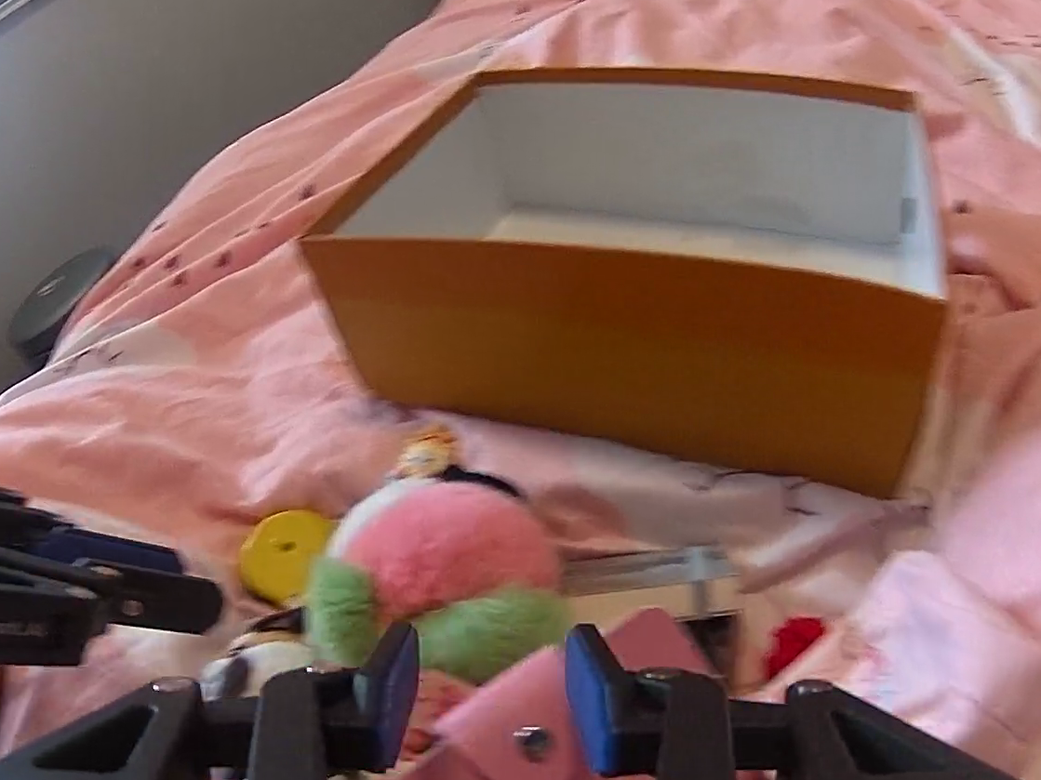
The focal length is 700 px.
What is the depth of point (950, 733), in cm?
12.6
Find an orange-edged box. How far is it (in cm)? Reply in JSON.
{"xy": [703, 266], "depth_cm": 24.9}
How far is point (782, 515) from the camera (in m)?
0.303
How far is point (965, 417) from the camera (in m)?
0.272
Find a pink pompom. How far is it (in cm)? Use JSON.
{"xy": [450, 543], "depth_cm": 23.1}
